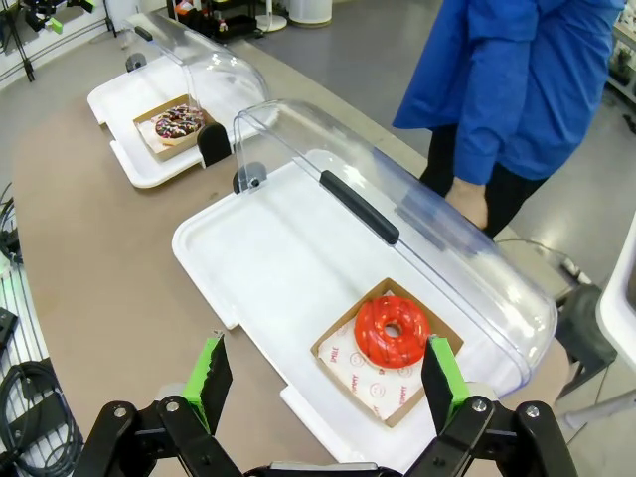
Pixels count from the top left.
The depth of the spot at (547, 451) is 2.6in.
Relative to the camera, the spot at (537, 80) sits at a depth of 18.2in.
Measured from the camera, the spot at (129, 258) is 19.4in away.
Given the spot at (610, 130) and the spot at (251, 215), the farther one from the lens is the spot at (610, 130).
The distance between the lens and the spot at (189, 312) is 17.9in.
The z-distance from the camera to the spot at (611, 162) is 83.9in.
The segment joining the spot at (610, 130) and the spot at (189, 312) has a length of 144.8in.
